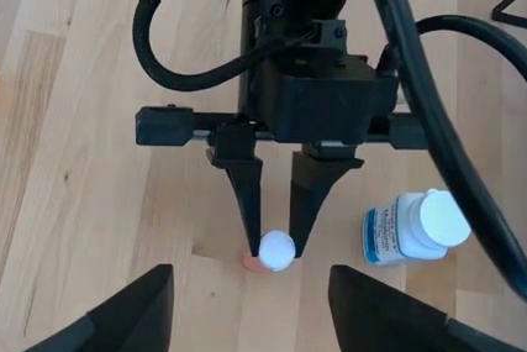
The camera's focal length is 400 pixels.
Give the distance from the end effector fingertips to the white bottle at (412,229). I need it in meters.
0.214 metres
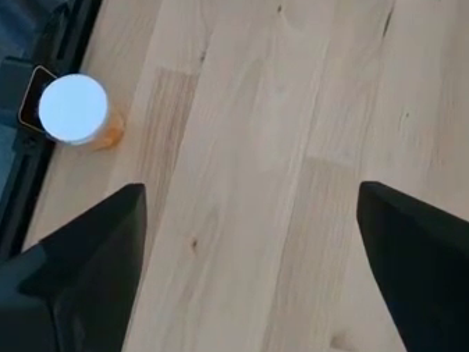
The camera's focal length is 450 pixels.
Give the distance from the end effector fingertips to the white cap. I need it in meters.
0.214 metres
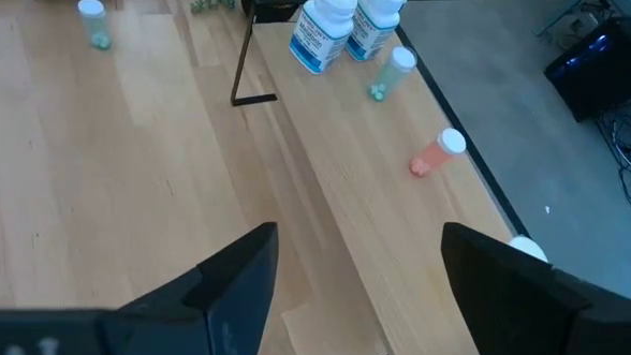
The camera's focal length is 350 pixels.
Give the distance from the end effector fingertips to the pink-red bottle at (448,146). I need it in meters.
0.244 metres
